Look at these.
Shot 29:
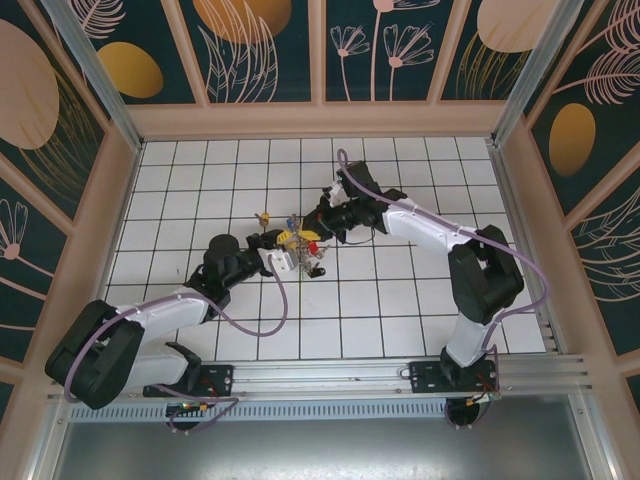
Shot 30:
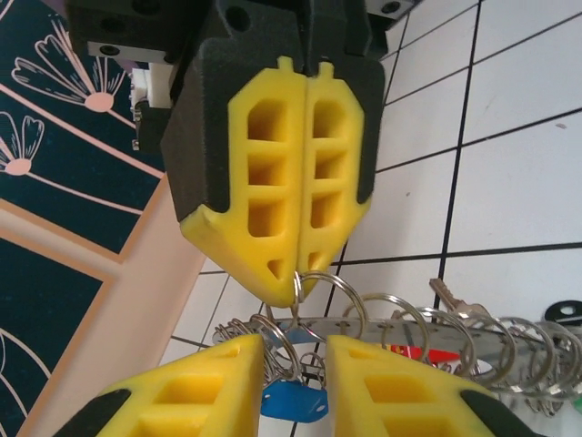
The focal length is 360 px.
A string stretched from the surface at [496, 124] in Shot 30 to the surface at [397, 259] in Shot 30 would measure thirteen centimetres.
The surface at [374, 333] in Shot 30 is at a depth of eleven centimetres.
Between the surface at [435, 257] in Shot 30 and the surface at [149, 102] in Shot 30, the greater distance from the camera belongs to the surface at [435, 257] in Shot 30.
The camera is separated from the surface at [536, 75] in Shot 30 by twenty-seven centimetres.
